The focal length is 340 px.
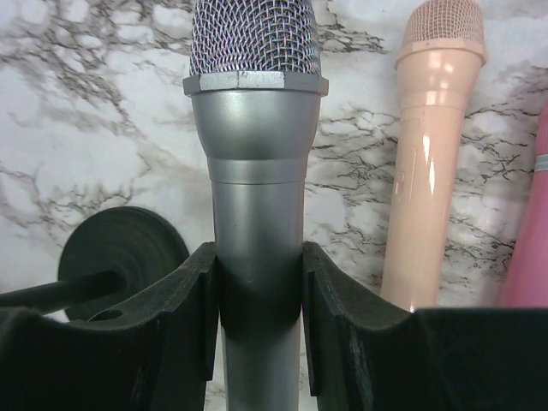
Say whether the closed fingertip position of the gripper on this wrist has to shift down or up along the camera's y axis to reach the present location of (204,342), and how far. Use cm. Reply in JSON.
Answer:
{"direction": "down", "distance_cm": 2.1}

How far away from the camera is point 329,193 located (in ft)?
0.768

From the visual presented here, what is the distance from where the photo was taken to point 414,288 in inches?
7.52

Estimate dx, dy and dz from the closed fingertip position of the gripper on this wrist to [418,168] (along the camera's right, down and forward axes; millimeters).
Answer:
(87, -42, 43)

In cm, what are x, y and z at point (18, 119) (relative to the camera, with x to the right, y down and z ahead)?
(-22.5, -7.7, 29.0)

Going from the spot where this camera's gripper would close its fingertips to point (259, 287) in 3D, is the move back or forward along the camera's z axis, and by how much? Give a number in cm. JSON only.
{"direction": "back", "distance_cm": 3.0}

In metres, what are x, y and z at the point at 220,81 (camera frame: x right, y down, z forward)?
(-0.016, -0.036, 0.097)

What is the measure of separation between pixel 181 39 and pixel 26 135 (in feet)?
0.522

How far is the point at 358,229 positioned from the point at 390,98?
0.302 feet

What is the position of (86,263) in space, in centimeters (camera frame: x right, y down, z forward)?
(-14.3, 4.2, 25.0)

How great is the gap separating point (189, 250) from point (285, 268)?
0.490 feet

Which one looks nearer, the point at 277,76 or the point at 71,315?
the point at 277,76

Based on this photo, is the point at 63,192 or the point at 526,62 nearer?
the point at 526,62

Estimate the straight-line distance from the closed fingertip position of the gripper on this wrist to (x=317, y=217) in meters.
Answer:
0.094

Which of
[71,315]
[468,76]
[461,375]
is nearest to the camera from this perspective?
[461,375]

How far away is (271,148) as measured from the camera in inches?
4.16

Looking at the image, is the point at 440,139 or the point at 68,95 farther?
the point at 68,95

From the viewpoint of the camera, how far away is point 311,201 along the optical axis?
236 mm

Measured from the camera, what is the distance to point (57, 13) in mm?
286

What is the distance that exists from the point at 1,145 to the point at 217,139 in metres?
0.292

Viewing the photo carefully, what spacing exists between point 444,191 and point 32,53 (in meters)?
0.347

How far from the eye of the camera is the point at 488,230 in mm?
213

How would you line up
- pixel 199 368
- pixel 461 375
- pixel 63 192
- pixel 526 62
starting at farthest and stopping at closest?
pixel 63 192, pixel 526 62, pixel 199 368, pixel 461 375

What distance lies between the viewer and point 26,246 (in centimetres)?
28.3

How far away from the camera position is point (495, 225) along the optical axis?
0.212 meters

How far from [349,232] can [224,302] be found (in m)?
0.127

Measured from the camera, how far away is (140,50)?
0.268 metres
